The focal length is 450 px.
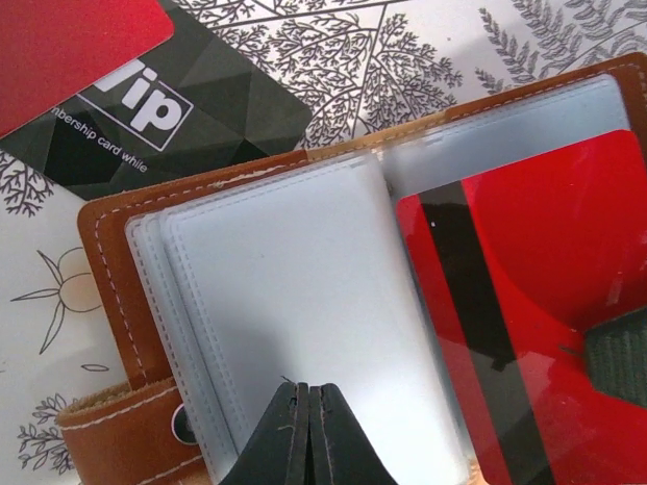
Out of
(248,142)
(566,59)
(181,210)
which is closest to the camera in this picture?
(181,210)

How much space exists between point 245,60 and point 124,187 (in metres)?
0.046

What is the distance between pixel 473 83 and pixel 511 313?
0.256ft

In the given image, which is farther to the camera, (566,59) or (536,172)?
(566,59)

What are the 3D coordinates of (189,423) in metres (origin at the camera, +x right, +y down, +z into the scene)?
(-0.029, 0.039, 0.096)

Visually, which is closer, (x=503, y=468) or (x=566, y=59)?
(x=503, y=468)

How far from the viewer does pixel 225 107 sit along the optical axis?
11.6 centimetres

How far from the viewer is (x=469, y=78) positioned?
5.84 inches

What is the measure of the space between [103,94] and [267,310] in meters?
0.064

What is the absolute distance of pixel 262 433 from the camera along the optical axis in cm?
6.9

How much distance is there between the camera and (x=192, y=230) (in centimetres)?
9.6

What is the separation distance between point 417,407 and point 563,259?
2.01 inches

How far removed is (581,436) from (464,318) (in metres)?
0.039

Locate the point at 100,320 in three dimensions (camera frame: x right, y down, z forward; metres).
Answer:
(-0.052, 0.018, 0.103)

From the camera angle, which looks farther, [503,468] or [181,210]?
[503,468]

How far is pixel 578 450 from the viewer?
0.114 meters

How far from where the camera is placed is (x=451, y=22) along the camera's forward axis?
14.6cm

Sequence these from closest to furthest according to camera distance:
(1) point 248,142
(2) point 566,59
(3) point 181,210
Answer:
(3) point 181,210
(1) point 248,142
(2) point 566,59

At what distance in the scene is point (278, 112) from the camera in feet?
0.399

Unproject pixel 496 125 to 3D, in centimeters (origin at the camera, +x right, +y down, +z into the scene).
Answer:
(4.5, -3.1, 12.0)

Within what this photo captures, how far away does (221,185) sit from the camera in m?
0.107

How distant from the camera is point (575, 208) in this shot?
0.342ft
